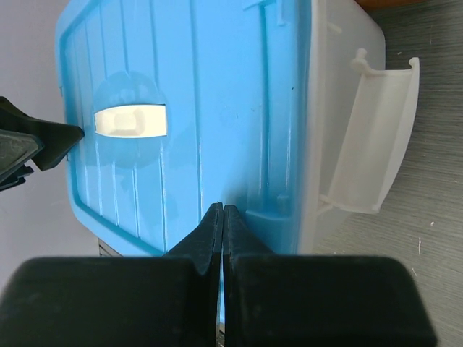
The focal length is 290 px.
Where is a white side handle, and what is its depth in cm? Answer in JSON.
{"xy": [131, 121], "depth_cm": 22.3}
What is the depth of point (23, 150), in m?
0.256
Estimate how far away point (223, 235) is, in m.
0.101
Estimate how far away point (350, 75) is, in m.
0.156
